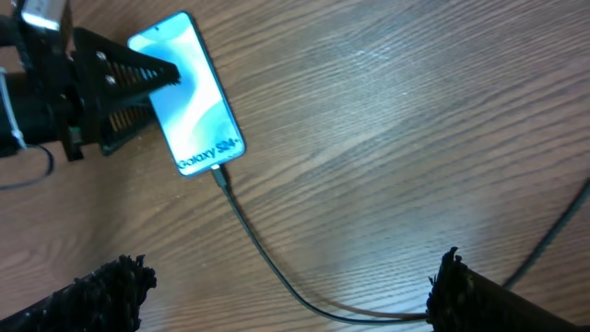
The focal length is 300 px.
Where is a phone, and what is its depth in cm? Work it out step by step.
Position in the image: (191, 105)
Opposite edges: (157, 23), (214, 165)
Span in pixels = sqrt((214 - 157)**2 + (165 - 23)**2) = 153 px
Physical span ~ 15.9 cm
Distance from the camera = focal length * physical span / span in pixels = 300 * 15.9 / 153 = 31.2 cm
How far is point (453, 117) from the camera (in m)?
0.251
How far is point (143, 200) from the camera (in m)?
0.352
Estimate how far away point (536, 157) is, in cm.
23.7
